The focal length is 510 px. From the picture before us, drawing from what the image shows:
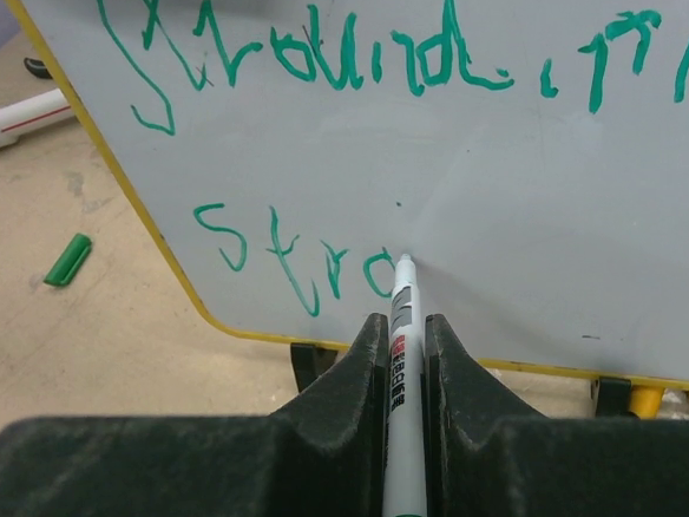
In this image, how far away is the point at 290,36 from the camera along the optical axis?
164 millimetres

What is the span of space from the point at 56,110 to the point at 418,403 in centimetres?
49.2

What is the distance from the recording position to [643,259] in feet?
0.544

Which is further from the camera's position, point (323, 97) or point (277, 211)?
point (277, 211)

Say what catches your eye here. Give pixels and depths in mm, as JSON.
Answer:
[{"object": "white marker", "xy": [405, 370], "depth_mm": 124}]

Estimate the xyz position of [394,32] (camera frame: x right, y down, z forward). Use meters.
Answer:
(0.015, -0.066, 0.151)

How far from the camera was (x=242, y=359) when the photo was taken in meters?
0.311

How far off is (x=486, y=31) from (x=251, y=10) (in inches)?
2.85

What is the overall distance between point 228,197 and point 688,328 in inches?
7.49

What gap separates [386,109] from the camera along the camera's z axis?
16.8 centimetres

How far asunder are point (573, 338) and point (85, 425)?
0.199 metres

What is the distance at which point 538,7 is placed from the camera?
0.430 feet

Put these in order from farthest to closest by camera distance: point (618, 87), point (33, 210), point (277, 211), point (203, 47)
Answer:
point (33, 210) → point (277, 211) → point (203, 47) → point (618, 87)

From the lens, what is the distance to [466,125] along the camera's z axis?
16.1cm

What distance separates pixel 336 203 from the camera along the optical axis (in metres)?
0.203

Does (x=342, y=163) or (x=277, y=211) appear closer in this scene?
(x=342, y=163)

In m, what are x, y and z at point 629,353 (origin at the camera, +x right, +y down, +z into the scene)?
(0.116, 0.039, 0.195)

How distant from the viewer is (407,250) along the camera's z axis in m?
0.205
